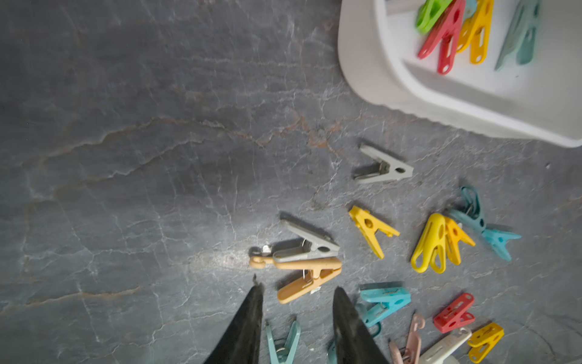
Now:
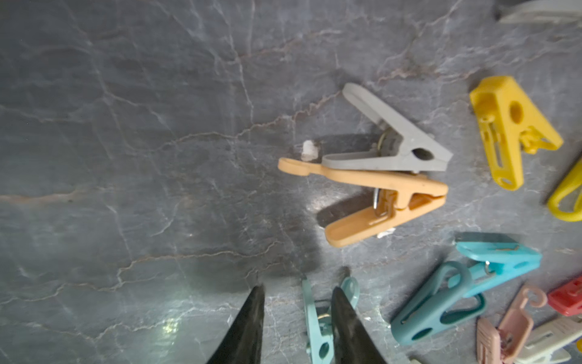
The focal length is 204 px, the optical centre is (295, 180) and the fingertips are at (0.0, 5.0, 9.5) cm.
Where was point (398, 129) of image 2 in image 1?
[309, 239]
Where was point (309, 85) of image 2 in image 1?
[264, 220]
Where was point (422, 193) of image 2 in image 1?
[326, 269]
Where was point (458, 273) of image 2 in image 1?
[362, 311]
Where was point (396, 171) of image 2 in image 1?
[311, 259]
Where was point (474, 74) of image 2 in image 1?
[349, 203]
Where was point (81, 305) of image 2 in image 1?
[126, 358]
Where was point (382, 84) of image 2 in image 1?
[302, 214]
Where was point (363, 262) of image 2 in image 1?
[304, 310]
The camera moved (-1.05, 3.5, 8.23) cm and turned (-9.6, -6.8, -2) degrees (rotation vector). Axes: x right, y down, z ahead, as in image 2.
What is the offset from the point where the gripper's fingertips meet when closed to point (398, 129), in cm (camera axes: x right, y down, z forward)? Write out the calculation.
Match in image 1: (309, 239)
Lens distortion: small, but non-square pixels can throw off triangulation
Depth by eye ≈ 8.1 cm
Right of the camera = (x - centre x) · depth / focal length = (398 - 295) · 8.1 / 204 = 4.1 cm
Down from the camera = (y - centre y) · depth / focal length = (129 - 180) · 8.1 / 204 = -2.0 cm
From the fingertips = (right, down, depth) - fingertips = (4.1, -2.0, 8.1) - (0.0, 5.0, 9.5) = (4.1, -7.0, -1.4) cm
If I closed now, would that point be between the fingertips? no
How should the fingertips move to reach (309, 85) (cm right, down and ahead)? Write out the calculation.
Match in image 1: (264, 220)
Lens distortion: small, but non-square pixels can throw off triangulation
Depth by eye ≈ 7.7 cm
Right of the camera ≈ 0.6 cm
Down from the camera ≈ -3.3 cm
From the fingertips = (right, down, depth) - fingertips = (0.6, -3.3, 7.7) - (0.0, 5.0, 9.5) = (0.6, -8.3, -1.8) cm
If I closed now, would that point be between the fingertips? no
